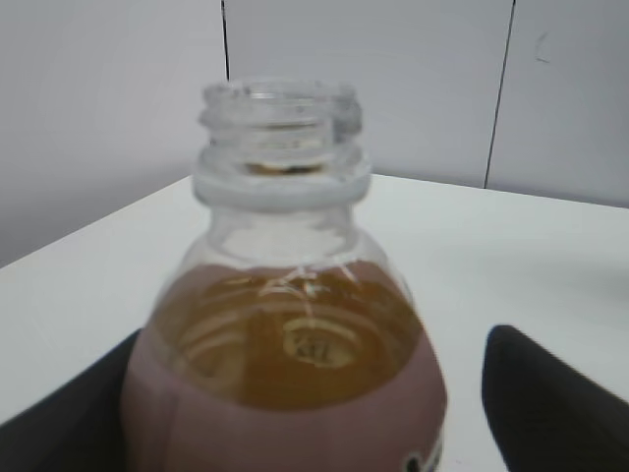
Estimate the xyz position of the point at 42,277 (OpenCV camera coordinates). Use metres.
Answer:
(-0.245, 0.052, 0.440)

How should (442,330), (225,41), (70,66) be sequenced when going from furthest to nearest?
(225,41)
(70,66)
(442,330)

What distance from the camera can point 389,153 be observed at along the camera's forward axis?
0.700 metres

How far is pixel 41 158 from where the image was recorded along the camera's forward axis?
0.539 metres

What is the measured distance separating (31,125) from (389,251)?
0.402 m

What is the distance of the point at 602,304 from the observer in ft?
1.338

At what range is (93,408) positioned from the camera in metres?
0.082

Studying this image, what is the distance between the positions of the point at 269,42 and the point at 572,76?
40.8 cm

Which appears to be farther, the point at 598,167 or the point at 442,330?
the point at 598,167

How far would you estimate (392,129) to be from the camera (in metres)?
0.685

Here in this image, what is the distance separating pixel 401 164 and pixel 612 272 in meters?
0.315

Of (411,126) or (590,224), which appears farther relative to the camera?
(411,126)

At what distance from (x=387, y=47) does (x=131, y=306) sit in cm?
46.2

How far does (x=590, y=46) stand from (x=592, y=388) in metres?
0.587

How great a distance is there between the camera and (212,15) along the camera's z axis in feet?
2.362

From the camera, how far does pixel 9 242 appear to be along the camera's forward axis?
525 mm

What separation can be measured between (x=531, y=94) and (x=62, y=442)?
0.635m

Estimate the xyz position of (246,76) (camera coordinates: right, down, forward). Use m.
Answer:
(-0.106, -0.224, 0.756)

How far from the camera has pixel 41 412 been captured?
0.079 m

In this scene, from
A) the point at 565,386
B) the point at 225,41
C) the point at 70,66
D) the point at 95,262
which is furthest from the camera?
the point at 225,41

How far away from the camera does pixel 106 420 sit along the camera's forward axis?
0.282 ft

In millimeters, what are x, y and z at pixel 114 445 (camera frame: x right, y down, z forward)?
(-36, 41, 88)

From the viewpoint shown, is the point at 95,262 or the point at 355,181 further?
the point at 355,181
